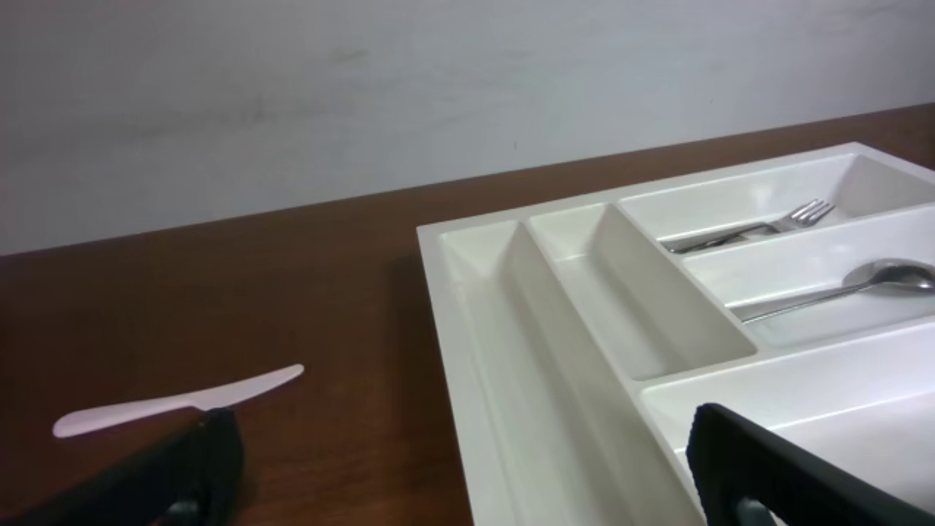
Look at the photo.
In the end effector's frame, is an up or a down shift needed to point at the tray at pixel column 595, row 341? In gripper coordinates, pointing straight at the tray at pixel column 595, row 341 requires the gripper to move down.
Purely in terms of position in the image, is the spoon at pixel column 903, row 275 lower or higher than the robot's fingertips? In the image, the spoon at pixel column 903, row 275 appears higher than the robot's fingertips.
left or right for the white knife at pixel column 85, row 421 From what I can see, left.
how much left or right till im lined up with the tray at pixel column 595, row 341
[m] Probably 0.074 meters to the right.
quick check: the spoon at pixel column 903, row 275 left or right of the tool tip Right, no doubt.
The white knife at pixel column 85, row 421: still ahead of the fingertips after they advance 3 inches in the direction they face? yes
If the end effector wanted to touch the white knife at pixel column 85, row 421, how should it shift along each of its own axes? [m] It's 0.276 meters to the left, 0.178 meters down and 0.181 meters forward in the gripper's frame.
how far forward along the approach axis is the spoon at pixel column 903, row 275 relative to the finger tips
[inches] It's 9.4 inches.
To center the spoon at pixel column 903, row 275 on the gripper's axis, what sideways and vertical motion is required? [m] Aligning the claw with the spoon at pixel column 903, row 275 in the gripper's frame takes 0.322 meters to the right and 0.088 meters down.
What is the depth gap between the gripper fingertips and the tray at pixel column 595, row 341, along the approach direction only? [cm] Looks like 15.9 centimeters.
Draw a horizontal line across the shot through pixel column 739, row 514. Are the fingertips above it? Yes.
